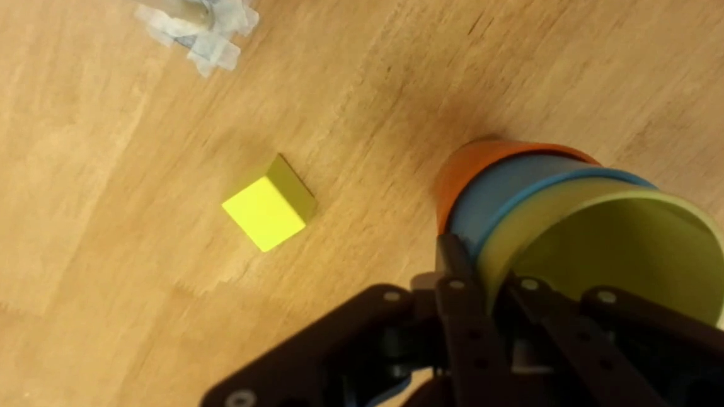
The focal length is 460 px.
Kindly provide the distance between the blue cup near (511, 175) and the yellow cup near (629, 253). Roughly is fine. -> 6 cm
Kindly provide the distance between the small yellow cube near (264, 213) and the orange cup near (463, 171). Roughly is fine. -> 10 cm
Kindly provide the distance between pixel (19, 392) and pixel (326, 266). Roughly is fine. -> 22 cm
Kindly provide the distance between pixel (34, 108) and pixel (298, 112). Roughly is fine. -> 13 cm
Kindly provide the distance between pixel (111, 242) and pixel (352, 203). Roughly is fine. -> 14 cm
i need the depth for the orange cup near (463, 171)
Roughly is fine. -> 20 cm
